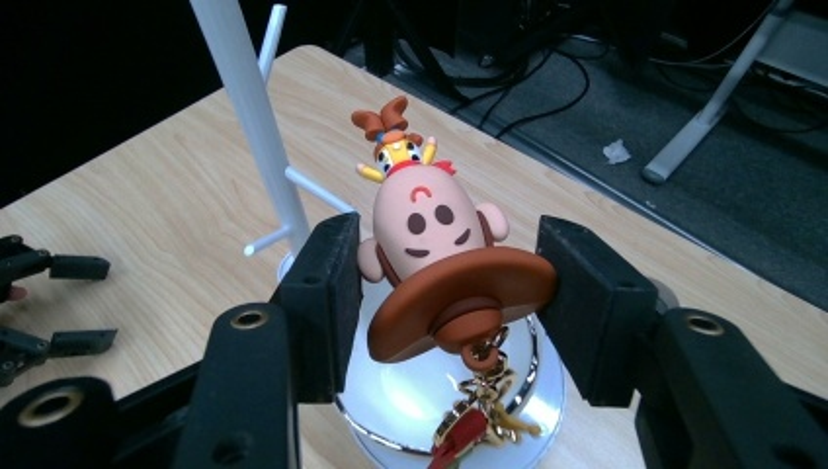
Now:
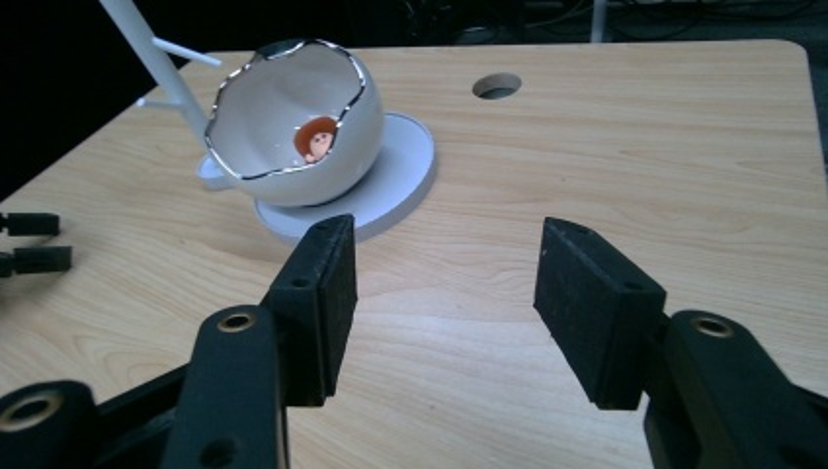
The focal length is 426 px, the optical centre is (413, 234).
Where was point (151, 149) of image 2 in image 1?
[226, 184]
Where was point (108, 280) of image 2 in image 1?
hidden
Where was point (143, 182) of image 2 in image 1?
[210, 240]
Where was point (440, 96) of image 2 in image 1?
hidden
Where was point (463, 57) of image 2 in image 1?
[615, 225]
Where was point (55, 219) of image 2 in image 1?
[106, 267]
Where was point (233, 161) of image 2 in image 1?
hidden
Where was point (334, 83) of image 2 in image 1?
hidden
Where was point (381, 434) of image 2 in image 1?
out of view
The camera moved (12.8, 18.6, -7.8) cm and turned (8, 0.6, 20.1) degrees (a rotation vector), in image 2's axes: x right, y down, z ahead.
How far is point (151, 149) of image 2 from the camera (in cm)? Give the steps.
Match in image 1: (226, 184)
Lens distortion: small
Without the rotation = (226, 184) rotated by (-8, -0.6, -20.1) degrees = (224, 311)
Disparity in y = 311 - 149 = 162 px
Pixels from centre = 311 - 234 = 77 px
Depth = (focal length * move down - pixels from centre * move ahead) / disparity = (426 * 18.6 - 77 * (-7.8)) / 162 = (7923.6 - (-600.6)) / 162 = 8524.2 / 162 = 52.6 cm
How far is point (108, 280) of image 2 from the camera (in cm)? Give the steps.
Match in image 1: hidden, so can't triangulate
Depth: about 37.3 cm
